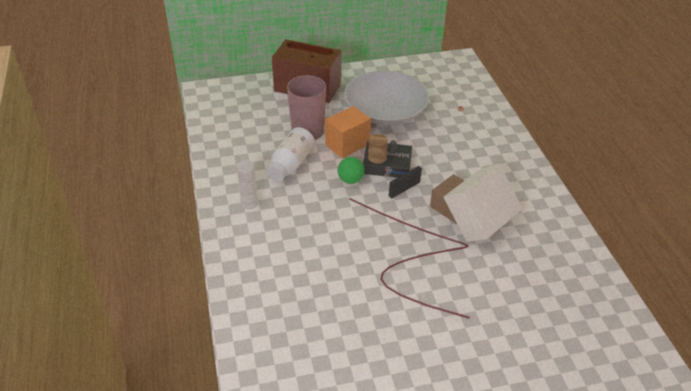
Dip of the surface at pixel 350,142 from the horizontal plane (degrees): 90
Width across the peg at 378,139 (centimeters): 3.0
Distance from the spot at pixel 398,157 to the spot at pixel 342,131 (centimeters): 9.8
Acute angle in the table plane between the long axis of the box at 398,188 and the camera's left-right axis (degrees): 39
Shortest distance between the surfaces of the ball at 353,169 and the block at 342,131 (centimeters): 3.2
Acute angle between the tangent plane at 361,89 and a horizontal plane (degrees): 47
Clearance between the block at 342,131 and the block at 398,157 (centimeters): 0.8
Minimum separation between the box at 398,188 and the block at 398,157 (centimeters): 1.0
